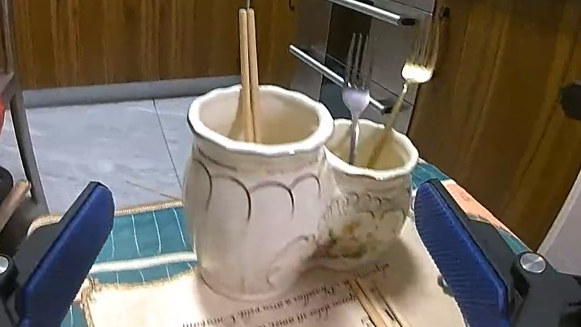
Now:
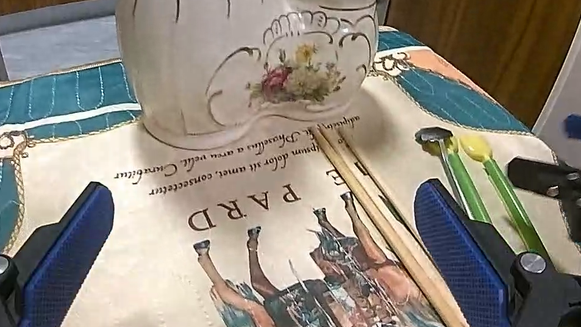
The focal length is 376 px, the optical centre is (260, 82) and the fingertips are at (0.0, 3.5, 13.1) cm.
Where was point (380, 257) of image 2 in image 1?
out of view
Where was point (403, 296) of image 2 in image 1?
out of view
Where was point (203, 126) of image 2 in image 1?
[260, 288]
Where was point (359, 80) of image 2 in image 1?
[392, 236]
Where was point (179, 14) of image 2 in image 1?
[250, 216]
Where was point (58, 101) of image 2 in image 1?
[119, 246]
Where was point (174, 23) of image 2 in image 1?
[245, 222]
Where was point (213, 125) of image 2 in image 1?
[268, 287]
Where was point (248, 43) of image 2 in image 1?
[305, 232]
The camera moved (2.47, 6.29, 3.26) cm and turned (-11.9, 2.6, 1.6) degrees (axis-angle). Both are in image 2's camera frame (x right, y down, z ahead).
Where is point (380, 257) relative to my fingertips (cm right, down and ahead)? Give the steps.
Match in image 1: out of view, so can't triangulate
Estimated depth ≈ 16.9 cm
Right of the camera ≈ 6.1 cm
Down from the camera ≈ 8.8 cm
From the fingertips = (right, down, depth) - fingertips = (6.1, 8.8, 16.9) - (0.0, 3.5, 13.1) = (6.1, 5.3, 3.8) cm
Would the fingertips close on that exact spot? no
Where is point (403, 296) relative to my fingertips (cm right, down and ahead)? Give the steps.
Match in image 1: out of view, so can't triangulate
Estimated depth ≈ 14.8 cm
Right of the camera ≈ 6.8 cm
Down from the camera ≈ 10.1 cm
From the fingertips = (right, down, depth) - fingertips = (6.8, 10.1, 14.8) - (0.0, 3.5, 13.1) = (6.8, 6.6, 1.7) cm
Would the fingertips close on that exact spot? no
